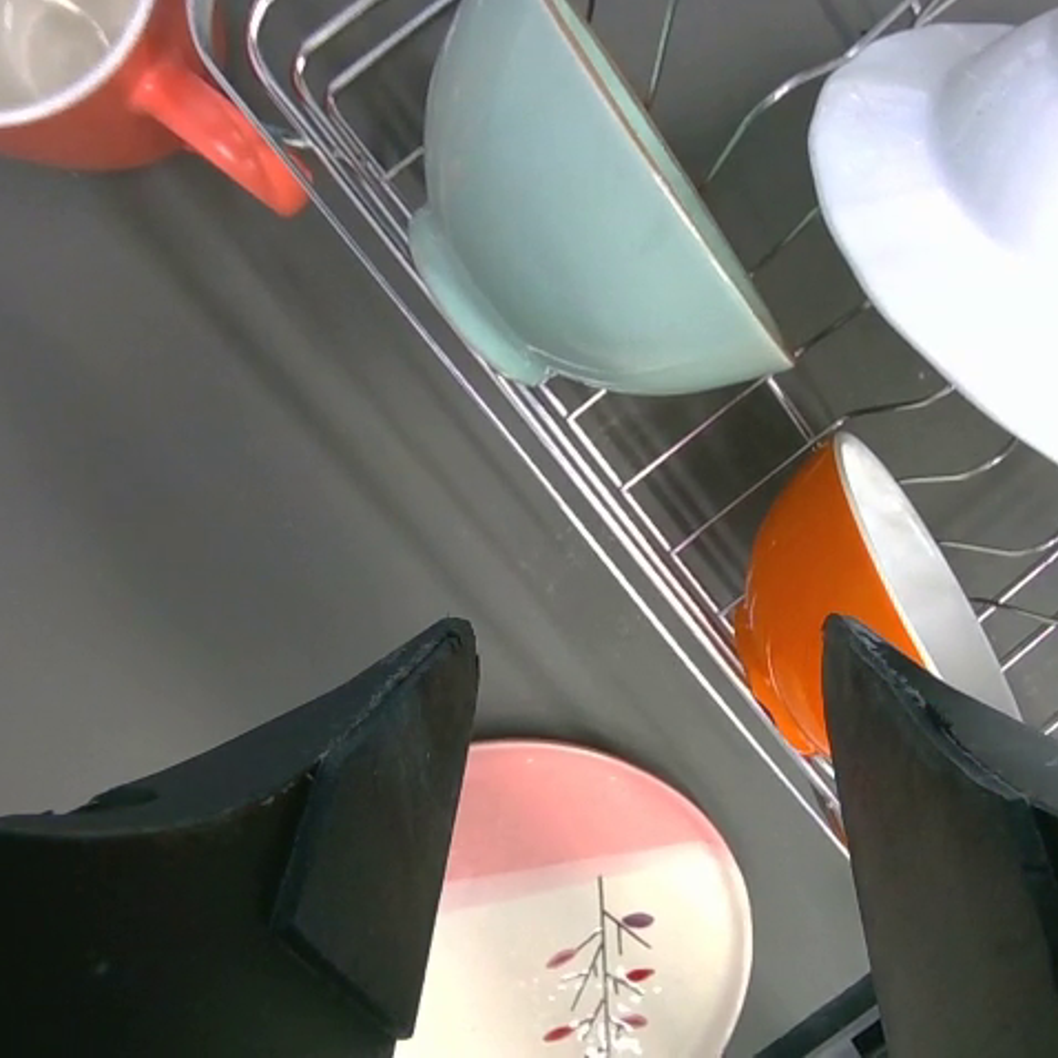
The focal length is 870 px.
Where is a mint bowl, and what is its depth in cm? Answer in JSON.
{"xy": [585, 218], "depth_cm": 16.5}
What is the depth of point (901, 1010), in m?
0.102
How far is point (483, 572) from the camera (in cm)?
30.8
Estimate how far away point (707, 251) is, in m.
0.161
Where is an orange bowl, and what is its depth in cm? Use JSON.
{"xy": [806, 605], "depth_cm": 22.0}
